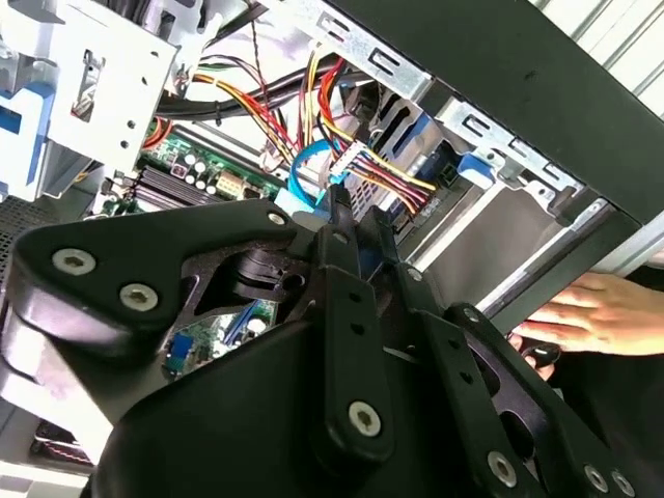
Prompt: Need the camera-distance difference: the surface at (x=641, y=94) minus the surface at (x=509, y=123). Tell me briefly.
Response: Estimated 0.175 m.

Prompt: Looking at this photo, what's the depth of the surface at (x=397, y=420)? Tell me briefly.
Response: Looks like 0.076 m.

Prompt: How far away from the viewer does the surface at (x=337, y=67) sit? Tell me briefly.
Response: Approximately 0.199 m.

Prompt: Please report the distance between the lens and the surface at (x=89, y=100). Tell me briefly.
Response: That's 0.162 m.

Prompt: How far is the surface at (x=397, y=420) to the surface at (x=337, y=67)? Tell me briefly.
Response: I'd say 0.172 m.

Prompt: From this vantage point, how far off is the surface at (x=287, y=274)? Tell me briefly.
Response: Roughly 0.112 m.

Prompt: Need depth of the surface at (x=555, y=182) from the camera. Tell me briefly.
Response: Close to 0.186 m.

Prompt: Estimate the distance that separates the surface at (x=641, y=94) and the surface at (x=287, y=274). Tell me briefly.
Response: approx 0.378 m

